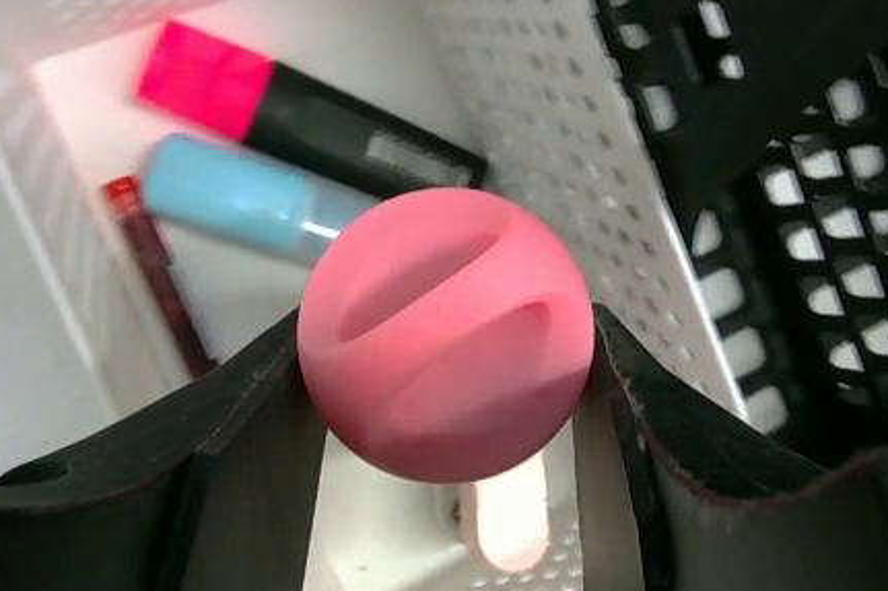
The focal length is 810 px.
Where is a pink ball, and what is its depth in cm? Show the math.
Location: (446, 332)
Edge pixels: (340, 441), (550, 232)
Apparent size = √((550 − 340)² + (441 − 232)²) = 296 px
Actual size ≈ 4.1 cm
Depth = focal length × actual size ÷ apparent size = 810 × 4.1 ÷ 296 = 11.2 cm
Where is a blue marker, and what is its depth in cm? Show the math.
Location: (246, 194)
Edge pixels: (240, 245), (267, 159)
Apparent size = √((267 − 240)² + (245 − 159)²) = 90 px
Actual size ≈ 2.6 cm
Depth = focal length × actual size ÷ apparent size = 810 × 2.6 ÷ 90 = 23.4 cm
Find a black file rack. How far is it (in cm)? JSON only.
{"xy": [841, 40], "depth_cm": 11.9}
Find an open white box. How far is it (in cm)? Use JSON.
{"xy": [511, 1], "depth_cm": 20.3}
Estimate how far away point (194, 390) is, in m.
0.102
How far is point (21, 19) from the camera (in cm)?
19.2
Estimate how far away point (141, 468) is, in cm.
7.6
